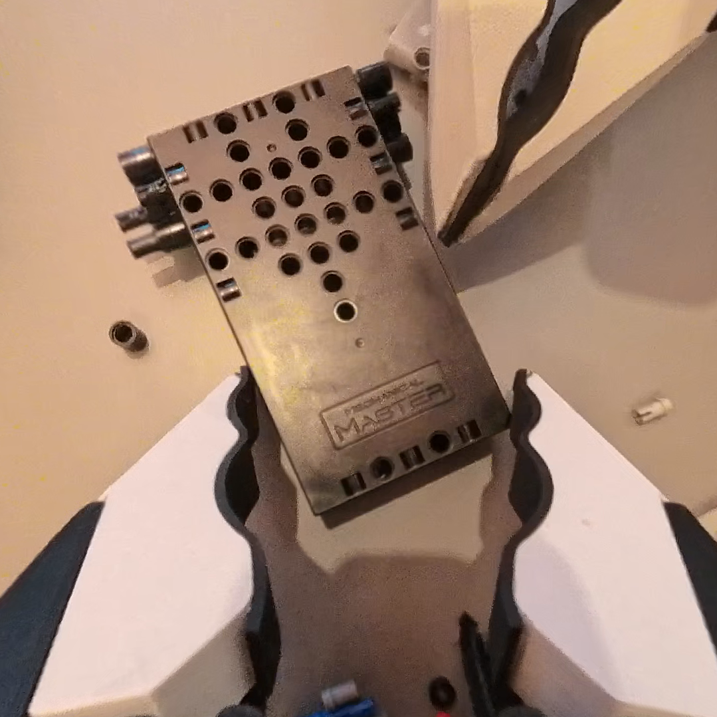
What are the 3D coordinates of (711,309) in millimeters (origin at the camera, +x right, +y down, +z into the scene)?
(112, -14, 167)

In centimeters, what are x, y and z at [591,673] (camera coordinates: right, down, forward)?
(2.8, 3.8, 5.7)

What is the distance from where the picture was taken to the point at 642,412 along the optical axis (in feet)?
0.507

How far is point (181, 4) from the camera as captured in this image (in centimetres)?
18.5

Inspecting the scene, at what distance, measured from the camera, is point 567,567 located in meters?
0.072

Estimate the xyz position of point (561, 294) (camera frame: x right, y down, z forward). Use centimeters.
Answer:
(6.4, -1.8, 16.7)

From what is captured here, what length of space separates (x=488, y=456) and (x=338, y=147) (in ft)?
0.314

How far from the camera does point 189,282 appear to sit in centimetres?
16.7

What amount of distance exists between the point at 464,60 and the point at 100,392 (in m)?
0.126

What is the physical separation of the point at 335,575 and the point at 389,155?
117 mm

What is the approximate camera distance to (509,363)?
16.3cm

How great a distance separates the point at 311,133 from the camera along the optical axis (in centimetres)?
15.0

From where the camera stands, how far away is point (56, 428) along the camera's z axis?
6.18 inches

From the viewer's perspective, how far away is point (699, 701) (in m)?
0.054

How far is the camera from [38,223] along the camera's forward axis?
6.67 inches
